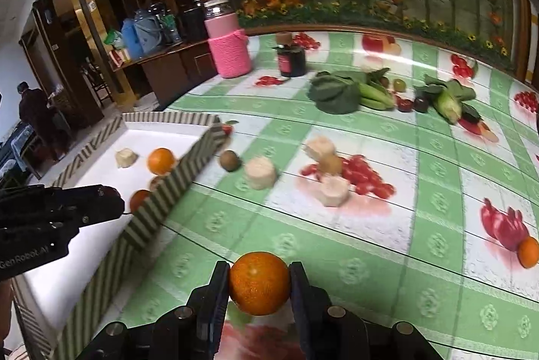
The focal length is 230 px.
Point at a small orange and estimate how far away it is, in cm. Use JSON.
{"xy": [258, 281], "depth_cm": 10.0}
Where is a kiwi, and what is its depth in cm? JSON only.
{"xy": [229, 159], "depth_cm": 24.0}
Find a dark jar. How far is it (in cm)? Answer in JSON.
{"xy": [290, 53], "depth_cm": 36.1}
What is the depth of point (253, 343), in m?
0.139
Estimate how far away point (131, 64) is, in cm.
132.8
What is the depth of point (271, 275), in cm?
10.2
